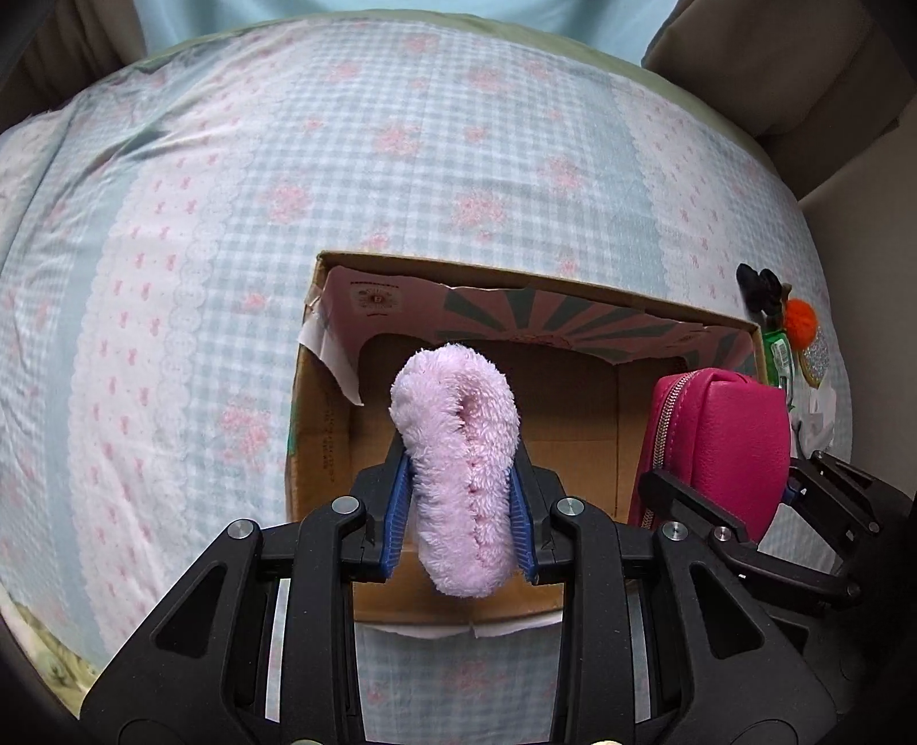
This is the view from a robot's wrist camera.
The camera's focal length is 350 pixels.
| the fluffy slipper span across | 0.03 meters. |
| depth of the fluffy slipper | 0.09 meters. |
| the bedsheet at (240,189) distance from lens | 0.25 meters. |
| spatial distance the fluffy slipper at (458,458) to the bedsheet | 0.31 meters. |
